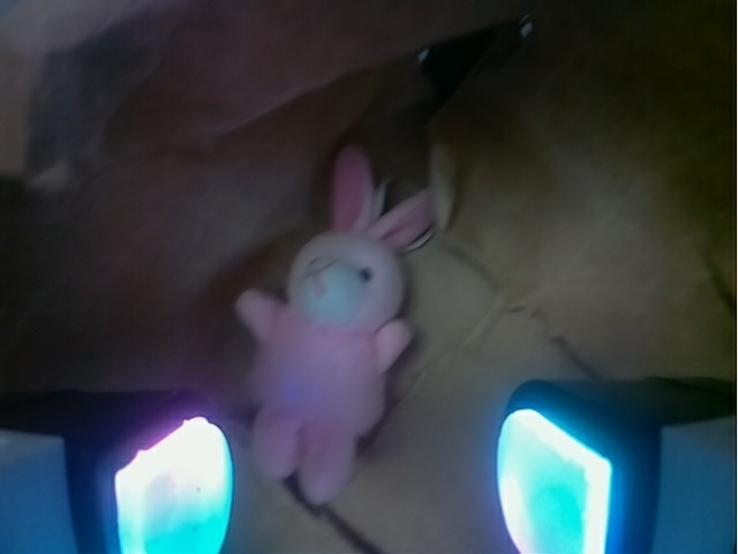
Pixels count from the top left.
- Point 488,212 and the pink bunny: which of them is farther from the lens?
= point 488,212
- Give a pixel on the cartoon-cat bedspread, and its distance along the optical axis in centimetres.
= not in frame
- How far away from the viewer does point 234,261 sit in centimetres?
= 13.2
- Camera-to-point 471,276 range in centimetres?
= 14.1
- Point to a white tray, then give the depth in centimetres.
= not in view
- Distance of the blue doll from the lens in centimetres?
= not in this picture
